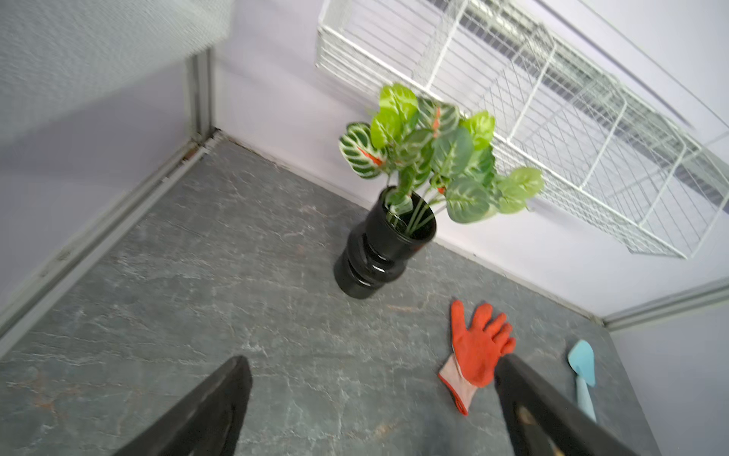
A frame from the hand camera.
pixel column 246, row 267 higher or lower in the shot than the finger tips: higher
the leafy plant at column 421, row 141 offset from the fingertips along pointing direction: 20.7cm
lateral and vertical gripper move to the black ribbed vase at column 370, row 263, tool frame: 0.5cm to the right; 13.0cm down
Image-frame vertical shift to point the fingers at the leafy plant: up
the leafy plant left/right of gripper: right
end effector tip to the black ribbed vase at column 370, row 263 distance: 28.2cm
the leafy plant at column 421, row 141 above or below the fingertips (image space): above
